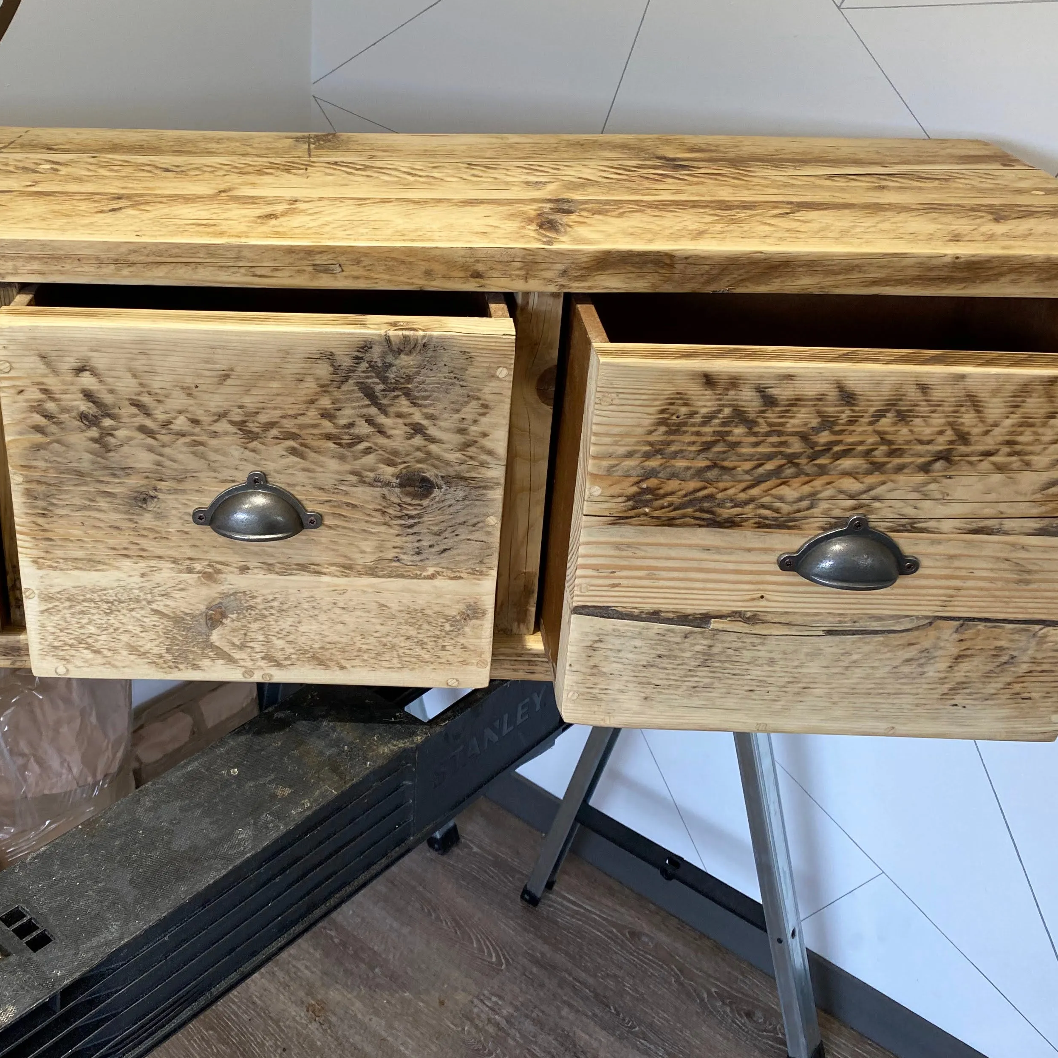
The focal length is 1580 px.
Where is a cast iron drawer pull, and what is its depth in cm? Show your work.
Position in the image: (850, 558)
Edge pixels: (780, 558), (920, 563)
Apparent size = √((920 - 780)² + (563 - 558)²) = 140 px
Real size ≈ 9.7 cm
Distance from the camera = focal length · real size / apparent size = 1580 · 9.7 / 140 = 109.5 cm
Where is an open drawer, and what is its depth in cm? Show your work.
Position in the image: (258, 471)
Edge pixels: (1, 460), (499, 502)
Apparent size = √((499 - 1)² + (502 - 460)²) = 500 px
Real size ≈ 35.4 cm
Distance from the camera = focal length · real size / apparent size = 1580 · 35.4 / 500 = 111.9 cm
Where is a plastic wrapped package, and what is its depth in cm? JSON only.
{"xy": [35, 753], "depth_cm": 190.3}
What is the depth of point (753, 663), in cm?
114.0
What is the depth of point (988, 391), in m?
1.048
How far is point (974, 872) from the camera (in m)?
1.697
